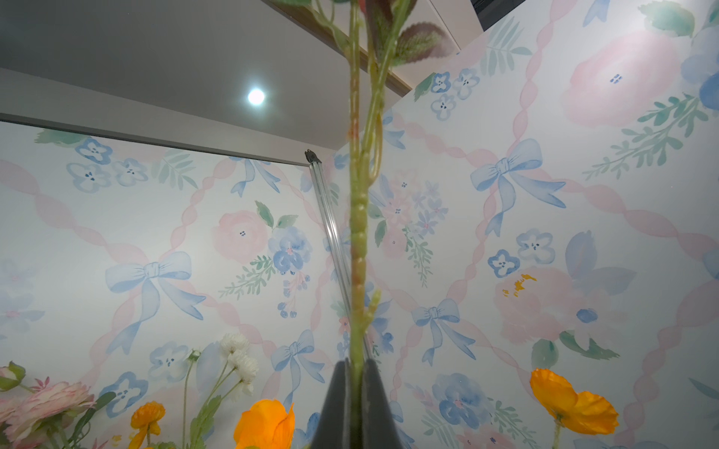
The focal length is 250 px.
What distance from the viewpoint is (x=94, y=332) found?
438mm

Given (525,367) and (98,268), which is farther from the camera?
(525,367)

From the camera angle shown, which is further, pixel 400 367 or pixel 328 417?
pixel 400 367

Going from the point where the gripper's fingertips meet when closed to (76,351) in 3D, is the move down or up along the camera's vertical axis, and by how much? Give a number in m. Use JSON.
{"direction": "down", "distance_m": 0.137}

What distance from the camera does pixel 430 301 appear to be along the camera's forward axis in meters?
0.713

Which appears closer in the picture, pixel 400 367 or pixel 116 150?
pixel 116 150

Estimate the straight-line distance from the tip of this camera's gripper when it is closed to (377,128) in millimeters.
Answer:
92

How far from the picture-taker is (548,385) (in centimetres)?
23.2

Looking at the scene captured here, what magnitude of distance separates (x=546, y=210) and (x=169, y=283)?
813 millimetres

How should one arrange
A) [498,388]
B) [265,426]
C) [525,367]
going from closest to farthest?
[265,426] < [525,367] < [498,388]

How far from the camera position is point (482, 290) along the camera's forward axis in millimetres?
622

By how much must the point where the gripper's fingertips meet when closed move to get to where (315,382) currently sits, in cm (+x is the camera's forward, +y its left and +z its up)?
(62.4, 10.7, -35.5)

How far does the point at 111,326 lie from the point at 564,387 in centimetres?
67.0

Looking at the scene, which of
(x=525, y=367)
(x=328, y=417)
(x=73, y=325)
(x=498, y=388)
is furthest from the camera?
(x=498, y=388)

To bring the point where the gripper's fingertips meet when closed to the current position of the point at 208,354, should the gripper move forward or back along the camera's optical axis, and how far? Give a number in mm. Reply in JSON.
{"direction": "forward", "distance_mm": 456}

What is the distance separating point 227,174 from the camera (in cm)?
70.5

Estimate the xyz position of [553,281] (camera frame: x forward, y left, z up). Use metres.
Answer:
(0.530, -0.423, -0.100)

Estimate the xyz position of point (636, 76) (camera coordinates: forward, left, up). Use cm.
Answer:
(43.5, -49.0, 25.0)

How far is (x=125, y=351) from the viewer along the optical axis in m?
0.459

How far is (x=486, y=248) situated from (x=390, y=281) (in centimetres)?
30.0

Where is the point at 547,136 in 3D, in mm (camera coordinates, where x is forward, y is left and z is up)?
(515, -398, 182)

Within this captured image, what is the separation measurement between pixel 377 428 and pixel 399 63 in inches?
4.61

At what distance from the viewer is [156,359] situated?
1.596ft

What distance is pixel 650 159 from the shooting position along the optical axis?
1.422ft

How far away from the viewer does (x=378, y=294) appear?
2.689 feet

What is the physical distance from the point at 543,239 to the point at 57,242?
0.927m

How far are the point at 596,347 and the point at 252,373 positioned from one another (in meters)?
0.672
